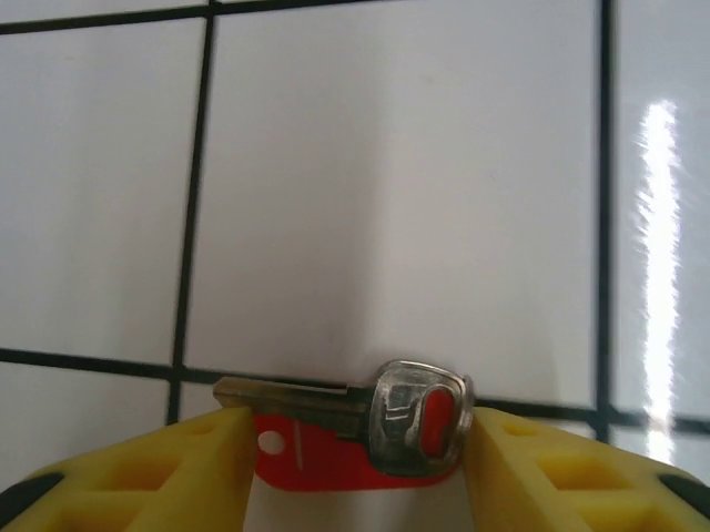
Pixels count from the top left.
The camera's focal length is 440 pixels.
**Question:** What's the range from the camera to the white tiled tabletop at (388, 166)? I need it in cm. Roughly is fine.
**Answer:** Close to 11 centimetres.

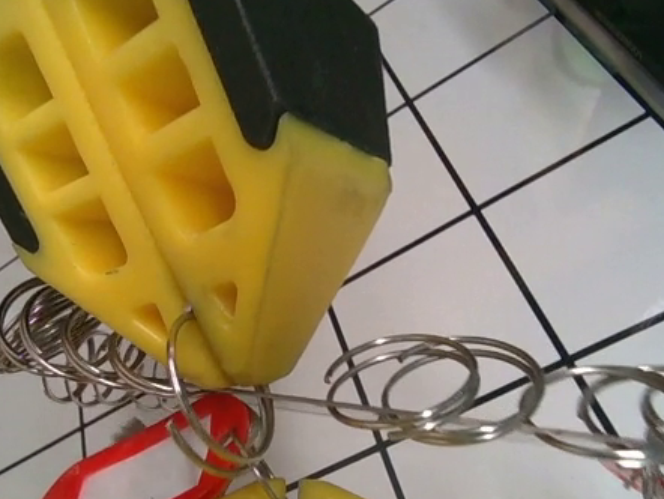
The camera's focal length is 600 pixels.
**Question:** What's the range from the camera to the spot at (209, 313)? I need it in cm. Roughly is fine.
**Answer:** Close to 8 centimetres.

